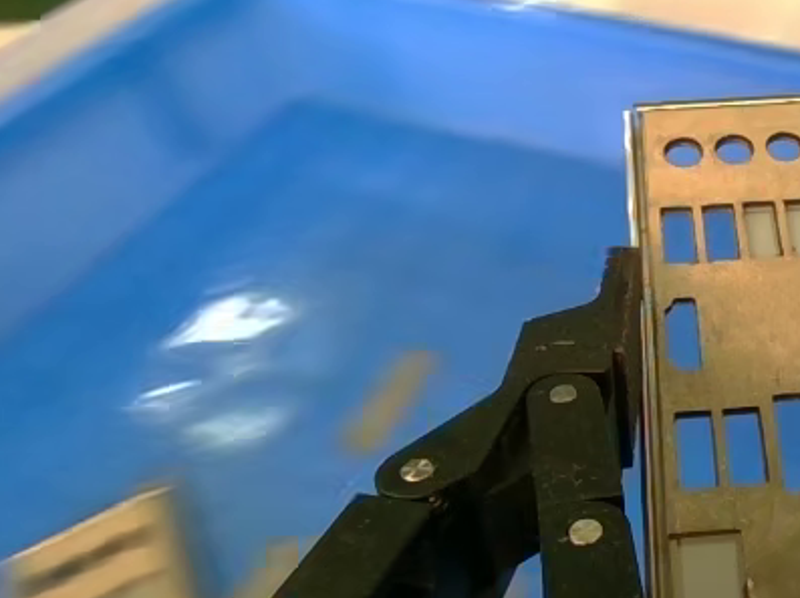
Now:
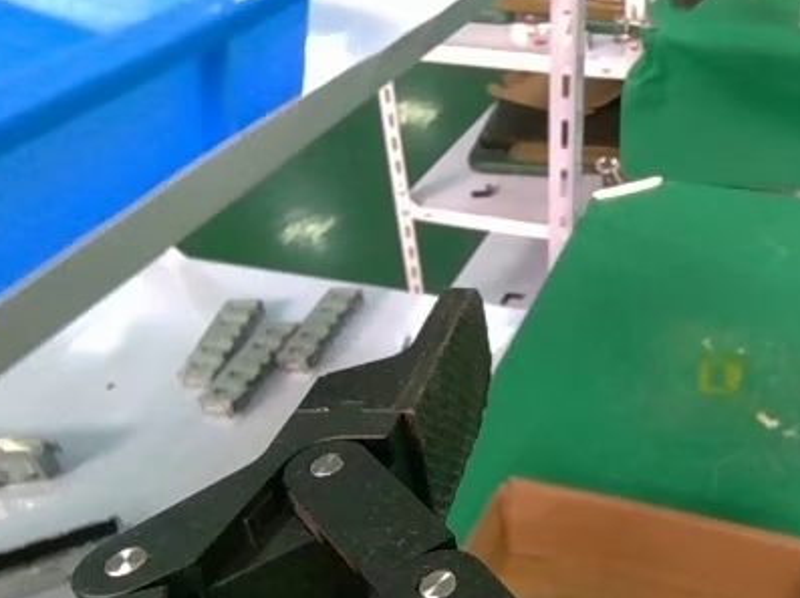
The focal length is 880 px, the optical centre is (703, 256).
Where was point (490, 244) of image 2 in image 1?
hidden
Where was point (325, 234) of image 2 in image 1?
hidden
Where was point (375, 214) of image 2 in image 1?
hidden
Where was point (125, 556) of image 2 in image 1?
on the gripper
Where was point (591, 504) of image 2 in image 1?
out of view
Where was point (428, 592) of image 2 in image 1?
on the gripper
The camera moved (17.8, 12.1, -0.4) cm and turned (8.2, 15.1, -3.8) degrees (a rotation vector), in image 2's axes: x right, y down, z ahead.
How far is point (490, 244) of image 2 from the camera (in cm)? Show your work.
Match in image 1: hidden, so can't triangulate
Estimated depth ≈ 227.4 cm
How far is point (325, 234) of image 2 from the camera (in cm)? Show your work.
Match in image 1: hidden, so can't triangulate
Estimated depth ≈ 239.3 cm
